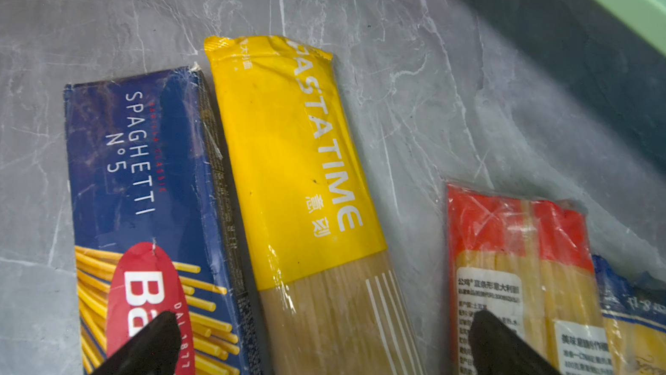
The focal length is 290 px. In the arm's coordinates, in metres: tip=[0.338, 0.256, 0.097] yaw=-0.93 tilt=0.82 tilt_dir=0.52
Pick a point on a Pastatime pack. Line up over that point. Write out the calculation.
Pastatime pack: pixel (297, 144)
Going straight down, the gripper lands at: (311, 305)
Gap right in the picture ≈ -0.009 m
Gap up in the picture ≈ 0.082 m
Picture right, in the arm's axes = (cos(yaw), sin(yaw)) = (cos(-0.93), sin(-0.93)) = (0.598, -0.802)
Picture up, in the arm's axes = (-sin(yaw), cos(yaw)) = (0.802, 0.598)
Move = gap right × picture right + gap up × picture up = -0.009 × (0.598, -0.802) + 0.082 × (0.802, 0.598) = (0.060, 0.056) m
Target = tip + move = (0.338, 0.256) + (0.060, 0.056) = (0.398, 0.312) m
Distance to move = √(0.060² + 0.056²) = 0.082 m
Already lined up (within 0.02 m)? 0.082 ≥ 0.02, so no
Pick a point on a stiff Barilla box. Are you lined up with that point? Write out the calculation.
Stiff Barilla box: pixel (142, 161)
Going straight down, the gripper lands at: (311, 305)
Gap right in the picture ≈ -0.089 m
Gap up in the picture ≈ 0.066 m
Picture right, in the arm's axes = (cos(yaw), sin(yaw)) = (cos(-0.93), sin(-0.93)) = (0.598, -0.802)
Picture up, in the arm's axes = (-sin(yaw), cos(yaw)) = (0.802, 0.598)
Move = gap right × picture right + gap up × picture up = -0.089 × (0.598, -0.802) + 0.066 × (0.802, 0.598) = (0.000, 0.111) m
Target = tip + move = (0.338, 0.256) + (0.000, 0.111) = (0.338, 0.367) m
Distance to move = √(0.000² + 0.111²) = 0.111 m
Lined up (within 0.02 m)? 0.111 ≥ 0.02, so no
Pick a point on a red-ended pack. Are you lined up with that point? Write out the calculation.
Red-ended pack: pixel (513, 233)
Going straight down, the gripper lands at: (311, 305)
Gap right in the picture ≈ 0.123 m
Gap up in the picture ≈ 0.034 m
Picture right, in the arm's axes = (cos(yaw), sin(yaw)) = (cos(-0.93), sin(-0.93)) = (0.598, -0.802)
Picture up, in the arm's axes = (-sin(yaw), cos(yaw)) = (0.802, 0.598)
Move = gap right × picture right + gap up × picture up = 0.123 × (0.598, -0.802) + 0.034 × (0.802, 0.598) = (0.101, -0.078) m
Target = tip + move = (0.338, 0.256) + (0.101, -0.078) = (0.439, 0.178) m
Distance to move = √(0.101² + (-0.078)²) = 0.128 m
Lined up (within 0.02 m)? 0.128 ≥ 0.02, so no
